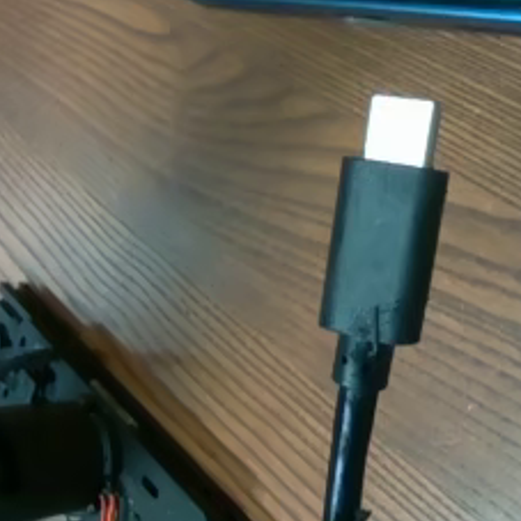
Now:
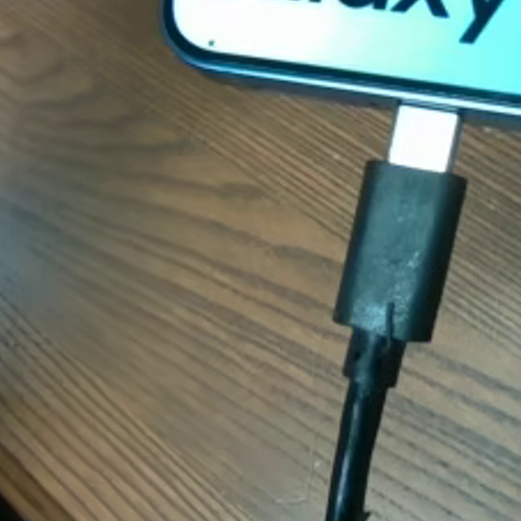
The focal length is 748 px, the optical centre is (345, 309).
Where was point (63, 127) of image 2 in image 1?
[220, 109]
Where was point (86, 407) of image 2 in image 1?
[252, 364]
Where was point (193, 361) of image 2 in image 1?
hidden
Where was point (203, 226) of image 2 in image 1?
hidden
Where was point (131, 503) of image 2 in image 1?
[297, 450]
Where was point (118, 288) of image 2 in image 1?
[276, 252]
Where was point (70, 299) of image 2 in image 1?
[234, 266]
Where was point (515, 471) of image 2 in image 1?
out of view
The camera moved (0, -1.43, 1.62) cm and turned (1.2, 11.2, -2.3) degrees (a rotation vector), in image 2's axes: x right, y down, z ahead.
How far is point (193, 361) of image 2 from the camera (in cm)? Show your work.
In image 1: hidden, so can't triangulate
Depth: about 33.3 cm
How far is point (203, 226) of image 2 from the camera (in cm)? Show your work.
In image 1: hidden, so can't triangulate
Depth: about 33.5 cm
